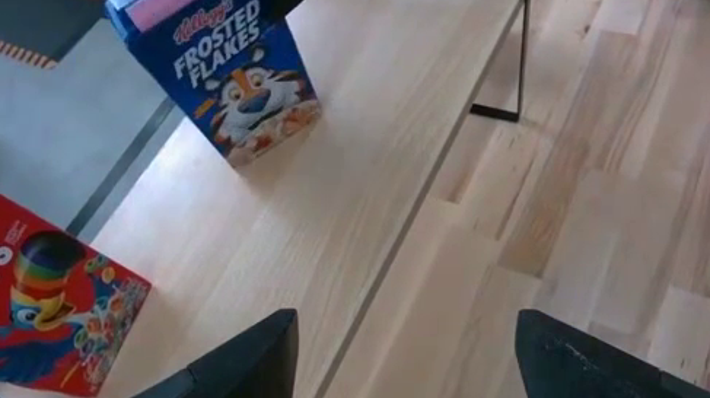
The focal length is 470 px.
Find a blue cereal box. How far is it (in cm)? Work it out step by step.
Position in the image: (200, 29)
Opposite edges: (162, 86), (273, 16)
Size in pixels = √((273 − 162)² + (86 − 16)²) = 131 px
Physical size ≈ 6.9 cm
Distance from the camera = focal length × physical size / size in pixels = 470 × 6.9 / 131 = 24.8 cm
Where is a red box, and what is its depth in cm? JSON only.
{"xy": [22, 303], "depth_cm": 21.6}
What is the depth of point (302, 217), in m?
0.288
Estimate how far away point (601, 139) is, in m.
0.432
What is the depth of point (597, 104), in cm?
44.9
